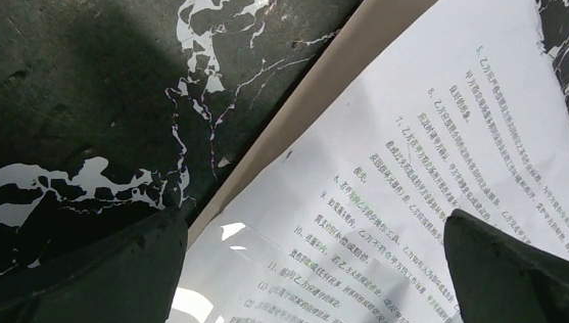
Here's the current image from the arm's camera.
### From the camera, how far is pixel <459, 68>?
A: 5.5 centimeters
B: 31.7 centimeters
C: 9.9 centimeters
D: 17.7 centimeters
D

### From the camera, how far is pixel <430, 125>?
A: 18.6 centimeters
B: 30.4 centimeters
A

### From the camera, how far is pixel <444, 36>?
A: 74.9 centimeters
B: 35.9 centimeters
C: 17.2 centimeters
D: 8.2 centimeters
C

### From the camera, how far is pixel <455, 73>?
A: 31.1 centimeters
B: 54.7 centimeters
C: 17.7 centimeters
C

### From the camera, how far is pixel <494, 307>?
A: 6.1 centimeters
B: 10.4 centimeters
B

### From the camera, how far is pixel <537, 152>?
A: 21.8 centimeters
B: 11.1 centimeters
A

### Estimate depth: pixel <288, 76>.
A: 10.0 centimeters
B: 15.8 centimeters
B

